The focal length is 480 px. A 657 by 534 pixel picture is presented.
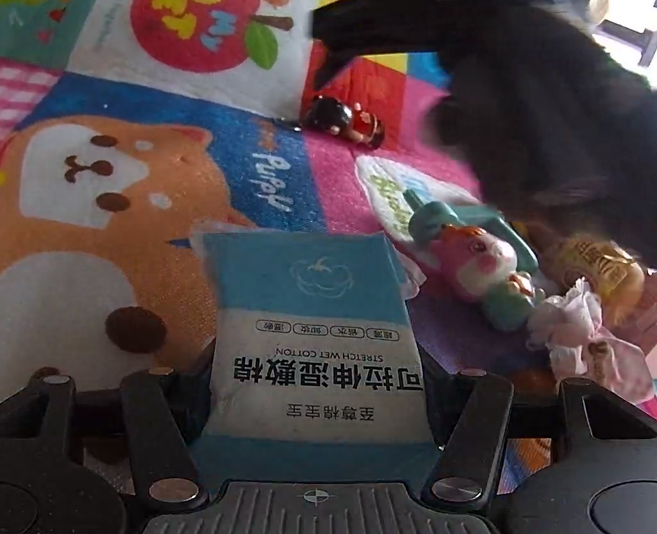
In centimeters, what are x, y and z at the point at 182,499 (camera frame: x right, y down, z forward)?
(-2.1, 3.4, 6.1)

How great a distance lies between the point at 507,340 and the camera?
0.823 ft

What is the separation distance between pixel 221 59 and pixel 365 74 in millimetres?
136

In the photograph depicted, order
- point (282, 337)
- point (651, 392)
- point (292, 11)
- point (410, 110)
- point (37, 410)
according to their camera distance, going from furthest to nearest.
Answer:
point (410, 110), point (292, 11), point (651, 392), point (282, 337), point (37, 410)

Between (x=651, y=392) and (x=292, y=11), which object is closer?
(x=651, y=392)

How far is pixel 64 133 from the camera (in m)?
0.249

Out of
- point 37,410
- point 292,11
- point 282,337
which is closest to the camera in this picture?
point 37,410

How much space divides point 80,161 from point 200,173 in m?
0.069

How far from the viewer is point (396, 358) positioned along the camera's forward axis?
0.370 ft

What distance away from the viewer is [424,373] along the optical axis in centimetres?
11.3

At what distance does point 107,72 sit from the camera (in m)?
0.327

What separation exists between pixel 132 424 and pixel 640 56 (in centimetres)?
315.6

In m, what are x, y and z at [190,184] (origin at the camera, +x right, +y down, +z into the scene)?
(-0.075, -0.044, 0.250)

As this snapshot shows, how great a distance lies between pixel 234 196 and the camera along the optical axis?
0.851 feet

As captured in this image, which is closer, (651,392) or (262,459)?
(262,459)

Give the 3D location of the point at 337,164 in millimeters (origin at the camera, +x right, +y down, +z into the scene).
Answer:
(7, -75, 348)

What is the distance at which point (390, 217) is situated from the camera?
0.313 m

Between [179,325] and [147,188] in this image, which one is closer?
[179,325]

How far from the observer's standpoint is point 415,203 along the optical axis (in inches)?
13.52

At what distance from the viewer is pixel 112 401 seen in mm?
88

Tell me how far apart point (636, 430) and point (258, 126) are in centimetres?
32.4

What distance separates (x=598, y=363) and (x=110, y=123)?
1.039 feet
